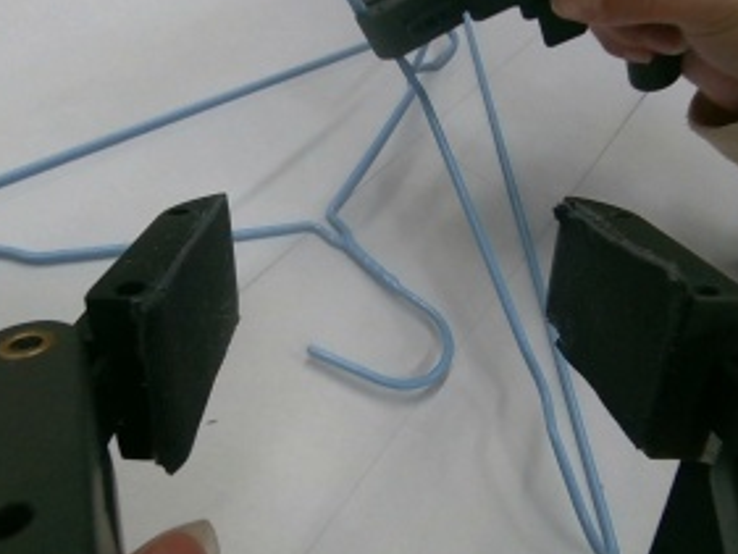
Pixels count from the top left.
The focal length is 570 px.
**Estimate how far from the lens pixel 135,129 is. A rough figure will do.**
12in, roughly.

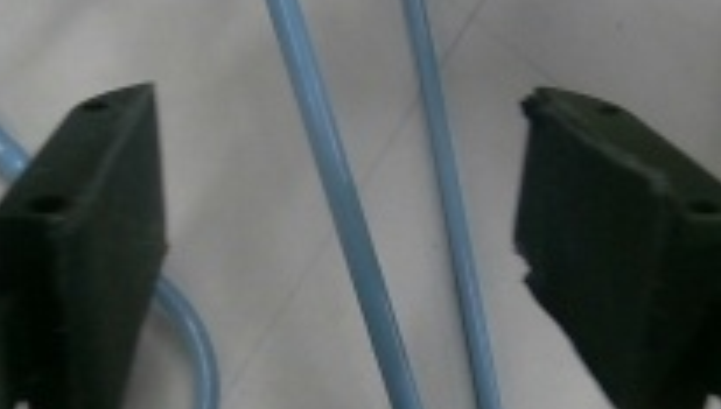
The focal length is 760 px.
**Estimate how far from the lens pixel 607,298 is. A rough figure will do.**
4in, roughly.

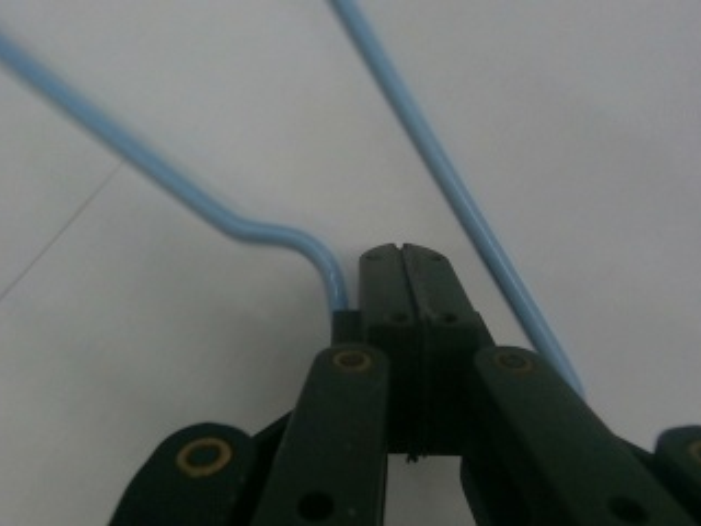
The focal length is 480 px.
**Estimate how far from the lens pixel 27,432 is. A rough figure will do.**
4in, roughly.

